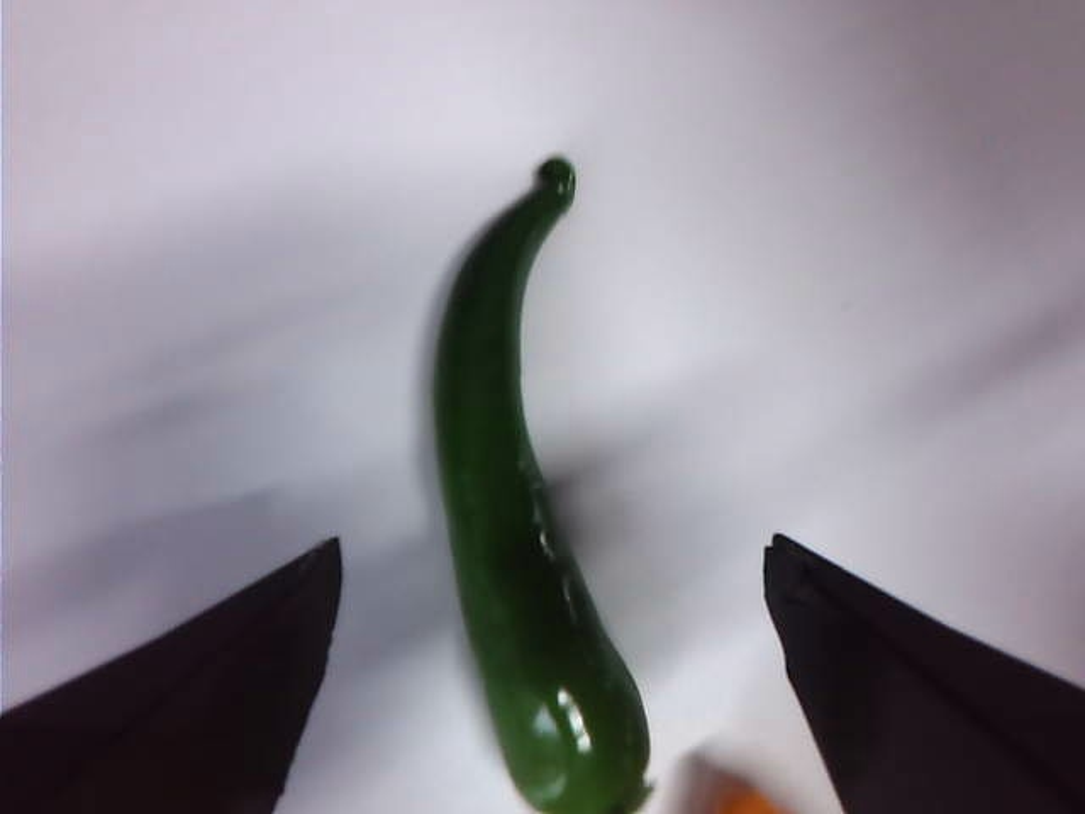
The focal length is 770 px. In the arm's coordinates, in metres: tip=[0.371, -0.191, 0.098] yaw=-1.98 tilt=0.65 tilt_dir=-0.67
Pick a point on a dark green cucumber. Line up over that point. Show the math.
Dark green cucumber: at (511, 528)
Going straight down, the gripper lands at: (518, 577)
Error right in the picture ≈ -0.002 m
Error up in the picture ≈ 0.011 m
Picture right, in the arm's axes = (cos(yaw), sin(yaw)) = (cos(-1.98), sin(-1.98)) = (-0.398, -0.917)
Picture up, in the arm's axes = (-sin(yaw), cos(yaw)) = (0.917, -0.398)
Move = error right × picture right + error up × picture up = -0.002 × (-0.398, -0.917) + 0.011 × (0.917, -0.398) = (0.011, -0.003) m
Target = tip + move = (0.371, -0.191) + (0.011, -0.003) = (0.382, -0.194) m
Length of the move = √(0.011² + (-0.003)²) = 0.011 m
Lined up before the move (within 0.02 m)? 0.011 < 0.02, so yes
